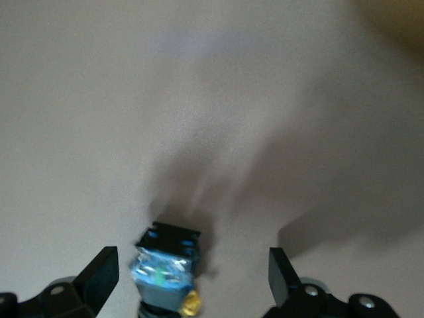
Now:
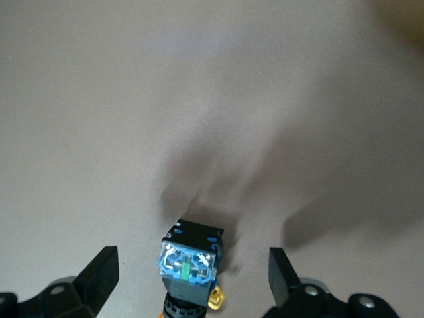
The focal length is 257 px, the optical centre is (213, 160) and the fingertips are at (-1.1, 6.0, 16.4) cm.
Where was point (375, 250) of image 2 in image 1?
[370, 258]
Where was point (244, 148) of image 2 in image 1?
[235, 151]
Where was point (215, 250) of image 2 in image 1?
[191, 254]
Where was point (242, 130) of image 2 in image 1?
[234, 134]
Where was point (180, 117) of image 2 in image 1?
[170, 119]
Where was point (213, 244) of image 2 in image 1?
[189, 248]
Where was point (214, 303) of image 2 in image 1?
[190, 308]
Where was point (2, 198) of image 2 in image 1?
out of view
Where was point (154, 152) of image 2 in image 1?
[143, 154]
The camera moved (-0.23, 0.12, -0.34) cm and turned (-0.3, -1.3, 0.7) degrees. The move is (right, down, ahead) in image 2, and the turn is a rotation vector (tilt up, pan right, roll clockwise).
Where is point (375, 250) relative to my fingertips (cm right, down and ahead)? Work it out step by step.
Same point in image 1: (370, 258)
Lens distortion: small
Corrected for the turn = (370, 258) rotated by (0.3, 1.3, -0.7) degrees = (379, 256)
Shift in y = 256 − 250 = 6 px, too small to triangulate
Depth by eye ≈ 14.8 cm
Right of the camera = (x − centre x) × depth / focal length = (375 − 213) × 14.8 / 257 = 9.3 cm
Down from the camera = (y − centre y) × depth / focal length = (250 − 160) × 14.8 / 257 = 5.2 cm
From the fingertips = (right, down, depth) − fingertips = (9.3, 5.2, 14.8) − (-1.1, 6.0, 16.4) = (10.4, -0.8, -1.6) cm
Is that point where the fingertips would close? no
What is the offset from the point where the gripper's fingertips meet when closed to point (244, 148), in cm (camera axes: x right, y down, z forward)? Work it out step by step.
Same point in image 1: (235, 151)
Lens distortion: small
Corrected for the turn = (235, 151) rotated by (0.3, 1.3, -0.7) degrees = (241, 149)
Shift in x = 241 − 244 = -3 px, too small to triangulate
Depth by eye ≈ 15.1 cm
Right of the camera = (x − centre x) × depth / focal length = (244 − 213) × 15.1 / 257 = 1.8 cm
Down from the camera = (y − centre y) × depth / focal length = (148 − 160) × 15.1 / 257 = -0.7 cm
From the fingertips = (right, down, depth) − fingertips = (1.8, -0.7, 15.1) − (-1.1, 6.0, 16.4) = (2.9, -6.7, -1.3) cm
Is that point where the fingertips would close? no
